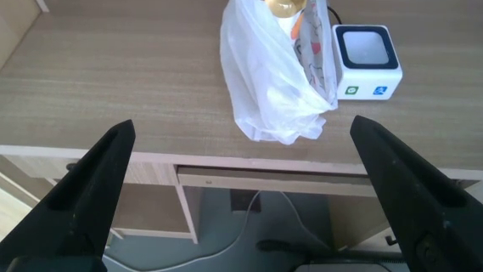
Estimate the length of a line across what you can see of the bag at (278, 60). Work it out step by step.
Actual size: about 16.1 cm
Edges: (222, 66), (332, 55)
Size in the image = sqrt((332 - 222)^2 + (66 - 55)^2) = 111 px
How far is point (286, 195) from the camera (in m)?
1.060
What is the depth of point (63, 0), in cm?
58.6
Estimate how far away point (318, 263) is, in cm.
92.5
